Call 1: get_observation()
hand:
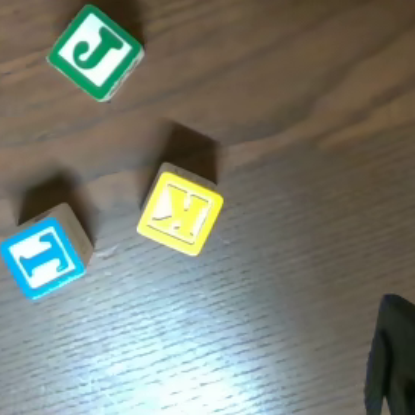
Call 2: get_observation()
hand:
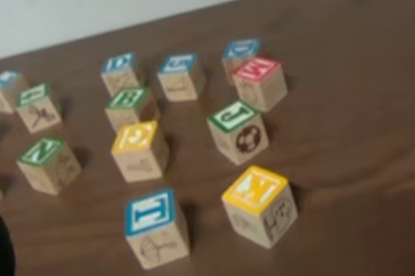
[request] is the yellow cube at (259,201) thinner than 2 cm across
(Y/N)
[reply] N.
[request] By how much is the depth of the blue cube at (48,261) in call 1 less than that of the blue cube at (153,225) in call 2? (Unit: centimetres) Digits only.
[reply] 7.8
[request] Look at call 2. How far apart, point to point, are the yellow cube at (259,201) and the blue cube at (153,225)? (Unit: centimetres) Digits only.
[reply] 6.2
